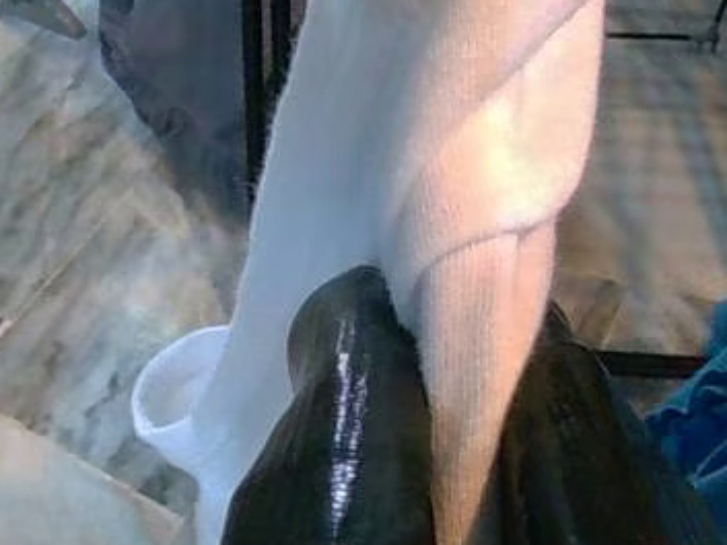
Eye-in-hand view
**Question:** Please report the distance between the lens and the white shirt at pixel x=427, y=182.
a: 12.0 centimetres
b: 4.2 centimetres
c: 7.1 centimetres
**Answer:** c

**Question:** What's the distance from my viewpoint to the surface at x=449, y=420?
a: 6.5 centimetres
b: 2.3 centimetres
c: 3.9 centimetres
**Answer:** a

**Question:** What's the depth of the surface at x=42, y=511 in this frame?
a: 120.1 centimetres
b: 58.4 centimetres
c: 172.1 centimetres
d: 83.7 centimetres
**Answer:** d

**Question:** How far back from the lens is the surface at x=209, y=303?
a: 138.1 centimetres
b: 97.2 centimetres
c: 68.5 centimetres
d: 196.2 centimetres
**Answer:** b

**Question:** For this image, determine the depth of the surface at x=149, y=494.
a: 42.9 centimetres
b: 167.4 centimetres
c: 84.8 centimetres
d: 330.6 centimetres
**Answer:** c

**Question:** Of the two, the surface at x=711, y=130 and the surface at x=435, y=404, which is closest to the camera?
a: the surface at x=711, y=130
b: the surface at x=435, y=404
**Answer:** b

